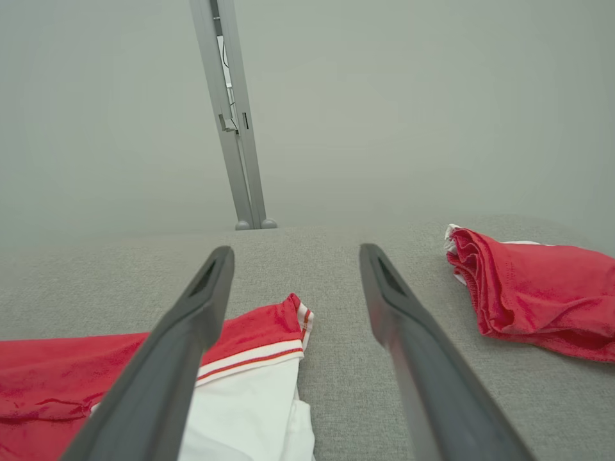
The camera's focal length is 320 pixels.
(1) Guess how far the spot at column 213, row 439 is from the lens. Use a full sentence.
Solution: By my estimate, the spot at column 213, row 439 is 20.1 cm from the camera.
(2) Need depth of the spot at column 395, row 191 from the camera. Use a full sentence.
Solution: The camera's distance to the spot at column 395, row 191 comes out to 74.9 cm.
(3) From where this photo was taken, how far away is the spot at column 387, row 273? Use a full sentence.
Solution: The distance from the camera to the spot at column 387, row 273 is 9.6 cm.
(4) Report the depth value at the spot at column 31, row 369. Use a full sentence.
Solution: Relative to the camera, the spot at column 31, row 369 sits at a depth of 24.5 cm.
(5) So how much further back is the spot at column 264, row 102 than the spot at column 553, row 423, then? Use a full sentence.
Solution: Relative to the spot at column 553, row 423, the spot at column 264, row 102 is further back by 44.5 cm.
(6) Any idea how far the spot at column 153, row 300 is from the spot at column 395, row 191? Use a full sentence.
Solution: The Euclidean distance from the spot at column 153, row 300 to the spot at column 395, row 191 measures 58.0 cm.
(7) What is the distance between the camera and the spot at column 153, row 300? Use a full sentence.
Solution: The camera's distance to the spot at column 153, row 300 comes out to 34.2 cm.
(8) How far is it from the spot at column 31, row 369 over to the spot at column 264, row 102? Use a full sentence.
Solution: The Euclidean distance from the spot at column 31, row 369 to the spot at column 264, row 102 measures 58.8 cm.
